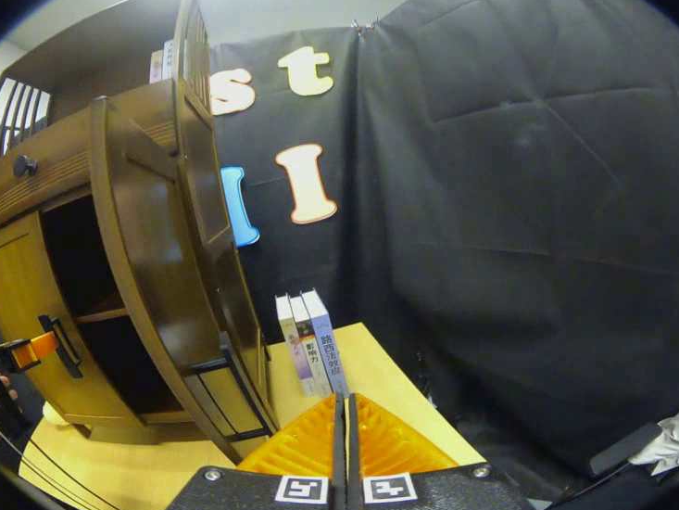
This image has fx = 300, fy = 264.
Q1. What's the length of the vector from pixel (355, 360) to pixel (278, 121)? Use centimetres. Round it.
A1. 93 cm.

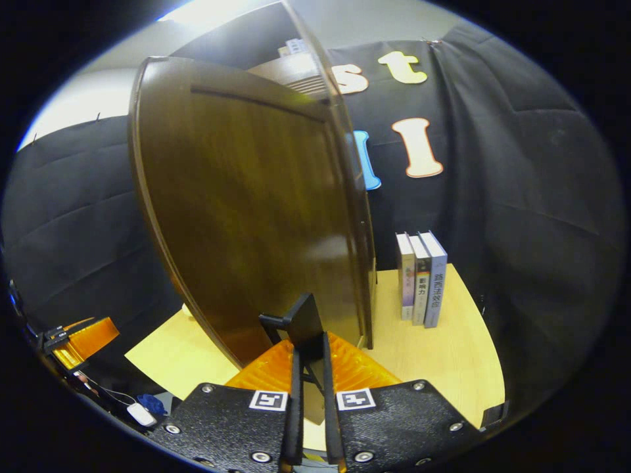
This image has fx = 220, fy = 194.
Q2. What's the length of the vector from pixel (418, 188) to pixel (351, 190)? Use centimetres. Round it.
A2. 66 cm.

